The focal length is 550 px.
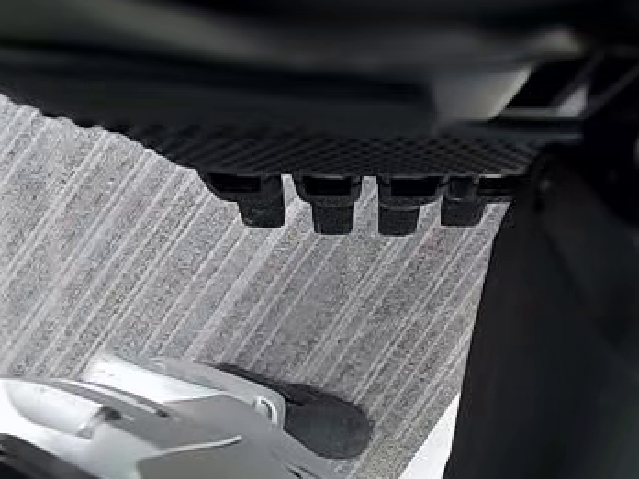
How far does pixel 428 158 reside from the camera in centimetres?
8.0

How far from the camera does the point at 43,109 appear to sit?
6.7cm

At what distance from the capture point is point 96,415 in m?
0.15

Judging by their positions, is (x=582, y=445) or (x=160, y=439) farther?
(x=160, y=439)

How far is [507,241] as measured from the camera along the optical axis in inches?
2.45

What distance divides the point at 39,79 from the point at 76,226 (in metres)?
0.59

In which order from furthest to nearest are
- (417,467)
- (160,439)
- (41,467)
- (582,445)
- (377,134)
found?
(417,467) → (160,439) → (41,467) → (377,134) → (582,445)

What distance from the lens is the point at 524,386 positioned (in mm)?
54

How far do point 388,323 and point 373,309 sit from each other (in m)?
0.02

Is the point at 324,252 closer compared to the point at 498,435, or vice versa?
the point at 498,435

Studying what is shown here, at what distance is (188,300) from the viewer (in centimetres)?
60.6

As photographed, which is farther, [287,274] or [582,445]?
[287,274]

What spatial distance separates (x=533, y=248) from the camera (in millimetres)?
55

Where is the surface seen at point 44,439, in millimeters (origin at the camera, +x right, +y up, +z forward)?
(-70, -51, 140)

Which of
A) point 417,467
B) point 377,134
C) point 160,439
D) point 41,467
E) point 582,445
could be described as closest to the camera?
point 582,445

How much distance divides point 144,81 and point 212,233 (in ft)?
1.84

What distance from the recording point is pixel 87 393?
0.577 ft

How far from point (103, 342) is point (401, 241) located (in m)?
0.34

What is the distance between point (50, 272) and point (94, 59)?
24.03 inches

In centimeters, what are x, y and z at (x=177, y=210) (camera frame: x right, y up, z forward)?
(-15.2, 2.9, 61.1)

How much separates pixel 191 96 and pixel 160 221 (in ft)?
1.88

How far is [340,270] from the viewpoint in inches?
24.08

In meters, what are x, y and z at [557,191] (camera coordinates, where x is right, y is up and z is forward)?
(0.023, 0.005, 0.053)
